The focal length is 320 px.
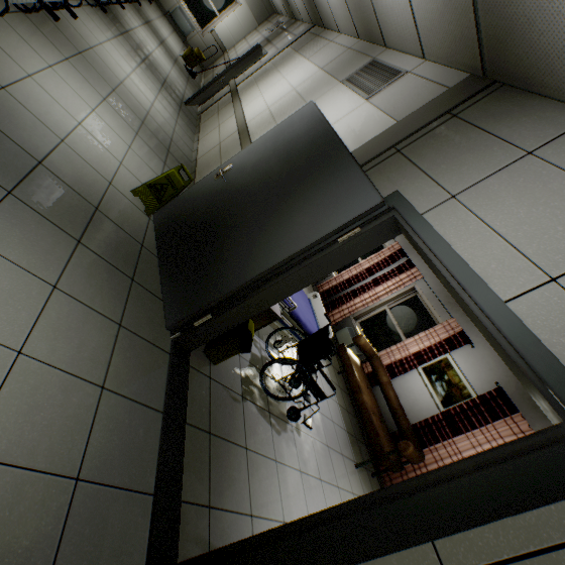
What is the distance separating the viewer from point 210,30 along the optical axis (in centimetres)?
1129

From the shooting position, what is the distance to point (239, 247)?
271 cm

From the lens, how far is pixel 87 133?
3.21 metres

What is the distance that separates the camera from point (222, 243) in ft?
9.27

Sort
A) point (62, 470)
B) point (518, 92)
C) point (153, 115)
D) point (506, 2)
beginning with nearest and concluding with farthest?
point (62, 470)
point (506, 2)
point (518, 92)
point (153, 115)

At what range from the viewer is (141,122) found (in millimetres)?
4549

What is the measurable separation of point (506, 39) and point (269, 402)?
384 centimetres

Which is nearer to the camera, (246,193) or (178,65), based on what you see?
(246,193)

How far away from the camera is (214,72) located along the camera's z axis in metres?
10.5

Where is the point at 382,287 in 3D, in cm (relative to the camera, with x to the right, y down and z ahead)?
(248, 9, 797)

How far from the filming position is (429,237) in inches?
76.8

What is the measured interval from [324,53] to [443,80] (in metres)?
3.20

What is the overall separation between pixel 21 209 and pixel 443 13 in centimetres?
356

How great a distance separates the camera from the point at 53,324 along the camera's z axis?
1.94 metres

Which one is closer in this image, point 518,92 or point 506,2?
point 506,2

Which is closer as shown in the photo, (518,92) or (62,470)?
(62,470)

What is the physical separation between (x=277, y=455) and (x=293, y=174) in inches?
109

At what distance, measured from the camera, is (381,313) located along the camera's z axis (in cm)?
786

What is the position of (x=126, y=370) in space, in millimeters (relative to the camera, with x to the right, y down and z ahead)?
(-1064, 597, 2236)

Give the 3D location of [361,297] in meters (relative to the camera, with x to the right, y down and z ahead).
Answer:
(1.99, 0.35, 8.12)

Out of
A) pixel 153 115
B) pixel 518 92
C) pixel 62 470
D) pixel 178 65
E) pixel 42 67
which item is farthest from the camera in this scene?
pixel 178 65

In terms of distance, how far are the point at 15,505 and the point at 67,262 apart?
4.62ft

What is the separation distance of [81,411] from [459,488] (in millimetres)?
1881
